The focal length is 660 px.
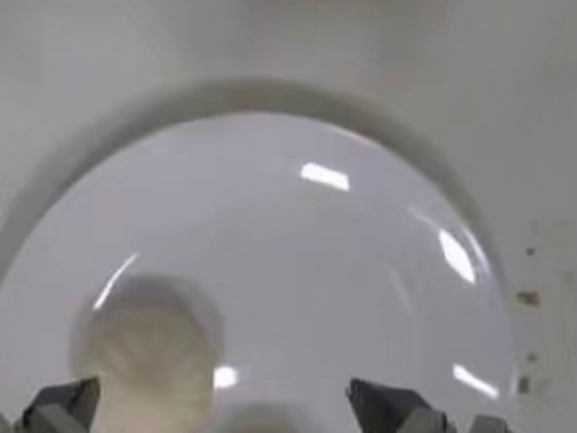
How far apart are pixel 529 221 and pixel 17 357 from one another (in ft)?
1.085

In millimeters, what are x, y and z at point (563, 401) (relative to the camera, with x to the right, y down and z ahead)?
(179, 122, 456)

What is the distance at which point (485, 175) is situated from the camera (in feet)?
1.448

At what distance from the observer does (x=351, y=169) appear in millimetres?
397

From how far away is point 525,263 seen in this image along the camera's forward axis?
449mm

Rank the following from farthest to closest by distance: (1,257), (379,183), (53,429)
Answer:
(379,183) → (1,257) → (53,429)

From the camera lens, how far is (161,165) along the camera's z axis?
367 millimetres

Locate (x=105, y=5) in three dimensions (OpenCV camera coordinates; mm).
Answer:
(-108, -124, 377)

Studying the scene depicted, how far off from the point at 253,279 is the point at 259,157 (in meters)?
0.073

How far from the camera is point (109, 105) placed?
1.236 ft

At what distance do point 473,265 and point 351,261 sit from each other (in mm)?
74

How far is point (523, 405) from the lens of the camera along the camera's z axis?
1.469ft

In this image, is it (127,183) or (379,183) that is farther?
(379,183)

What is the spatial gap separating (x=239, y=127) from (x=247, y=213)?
5.1 cm

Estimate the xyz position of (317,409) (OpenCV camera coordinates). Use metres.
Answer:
(0.016, 0.119, 0.405)

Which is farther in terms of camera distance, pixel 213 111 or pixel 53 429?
pixel 213 111

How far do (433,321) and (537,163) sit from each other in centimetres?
12.5

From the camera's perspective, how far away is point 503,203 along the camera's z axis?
17.51 inches

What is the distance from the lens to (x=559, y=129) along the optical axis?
0.455 meters

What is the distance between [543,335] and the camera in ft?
1.483

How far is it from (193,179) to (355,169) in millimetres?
96

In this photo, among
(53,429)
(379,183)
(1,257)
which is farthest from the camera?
(379,183)
